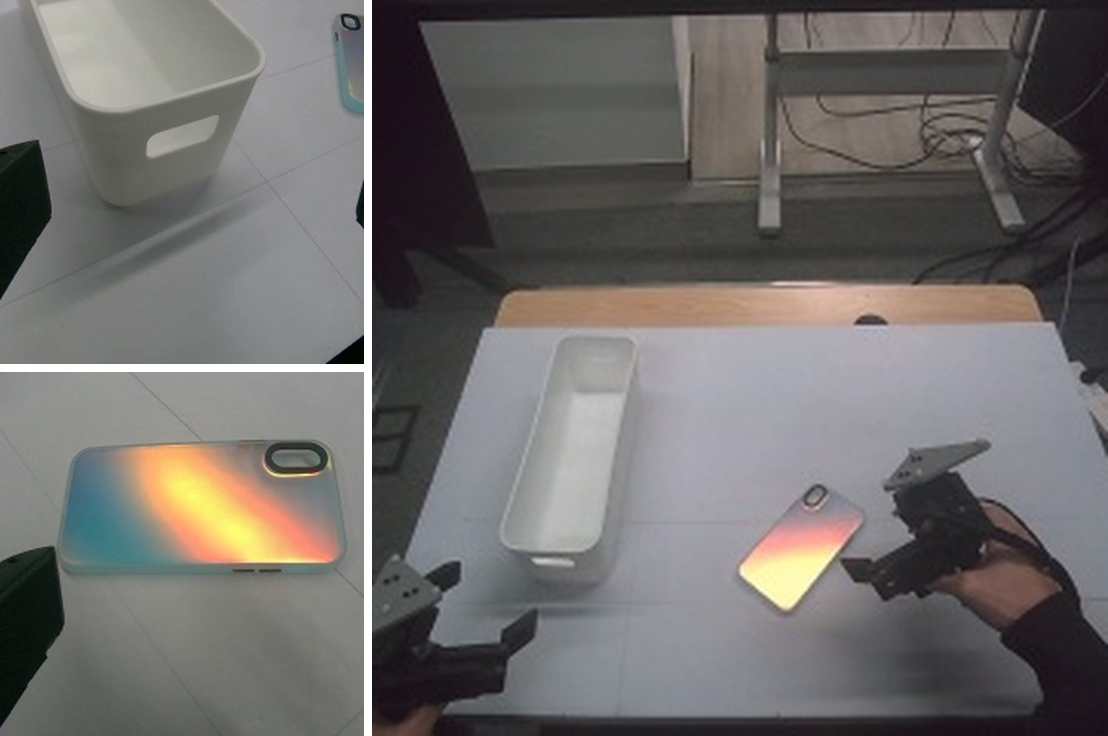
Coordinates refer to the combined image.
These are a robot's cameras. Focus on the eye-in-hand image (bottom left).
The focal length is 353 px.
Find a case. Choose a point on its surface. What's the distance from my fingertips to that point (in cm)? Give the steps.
Where the fingertips would meet: at (228, 562), depth: about 11.2 cm
Case: at (206, 510), depth: about 18.3 cm
Forward = object depth - fingertip depth = 18.3 - 11.2 = 7.1 cm
Right of the fingertips: about -0.6 cm
Down from the fingertips: about -2.3 cm
Straight-line distance = sqrt(forward^2 + right^2 + down^2) = sqrt(7.1^2 + (-0.6)^2 + (-2.3)^2) = 7.5 cm
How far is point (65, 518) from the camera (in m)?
0.191
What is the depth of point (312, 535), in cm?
17.3
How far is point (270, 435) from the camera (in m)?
0.208
